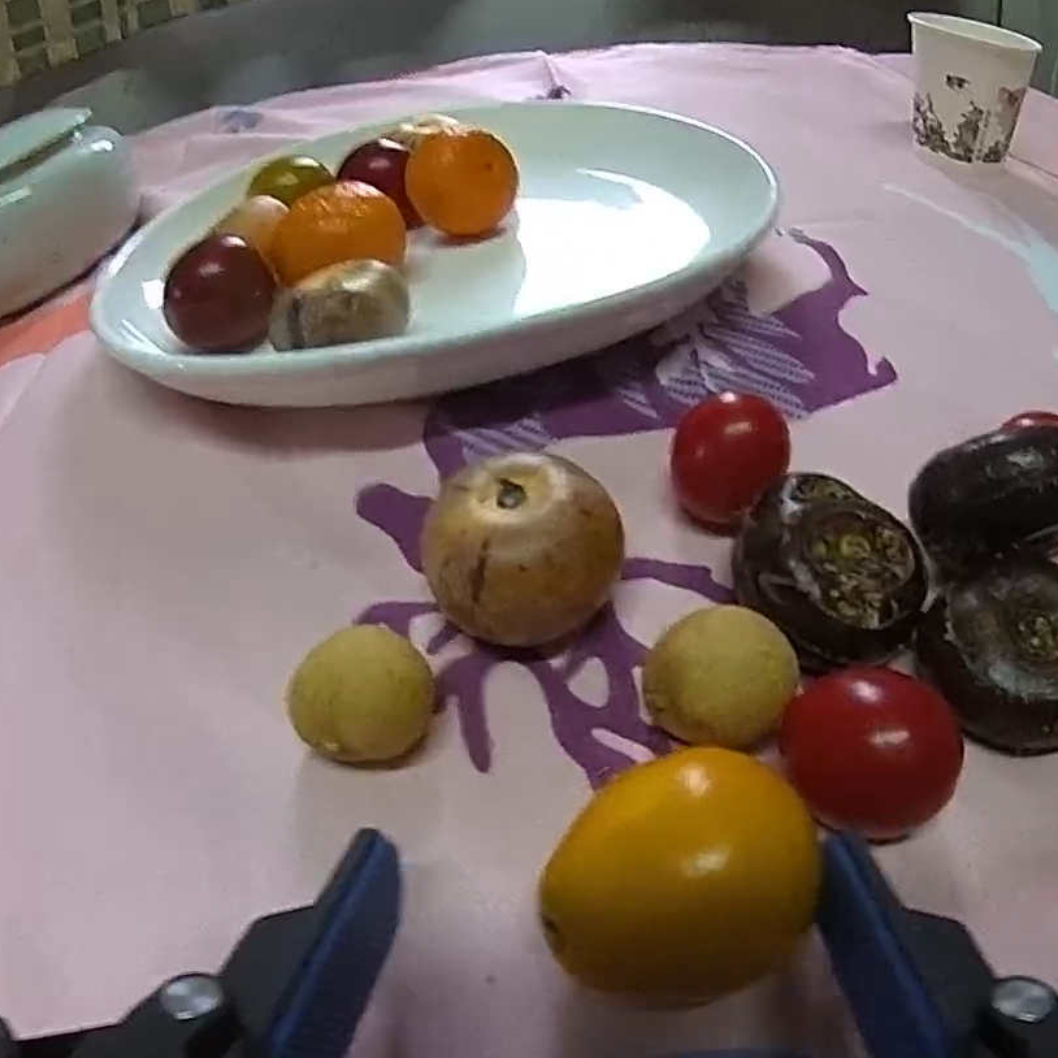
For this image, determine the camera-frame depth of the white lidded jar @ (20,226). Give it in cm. 27.2
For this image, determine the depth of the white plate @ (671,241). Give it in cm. 26.9
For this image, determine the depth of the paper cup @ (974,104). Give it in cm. 30.9
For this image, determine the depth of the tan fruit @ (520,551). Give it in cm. 14.6
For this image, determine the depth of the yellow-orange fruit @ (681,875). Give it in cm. 10.1
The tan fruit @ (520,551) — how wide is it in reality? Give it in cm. 4.0
